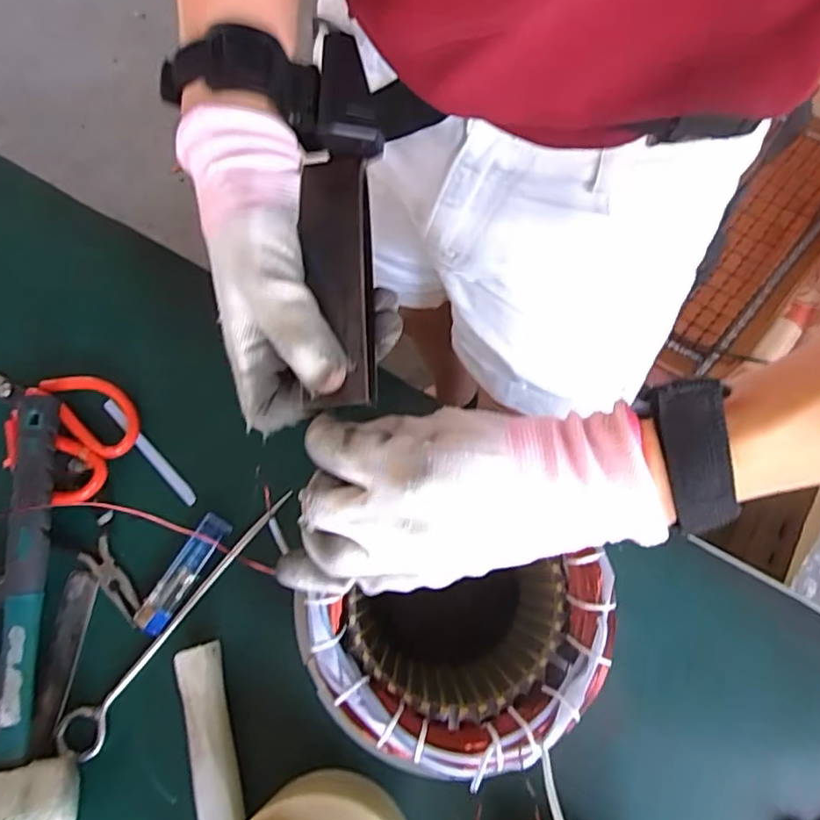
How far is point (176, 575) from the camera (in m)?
0.413
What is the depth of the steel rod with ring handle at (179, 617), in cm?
41.2
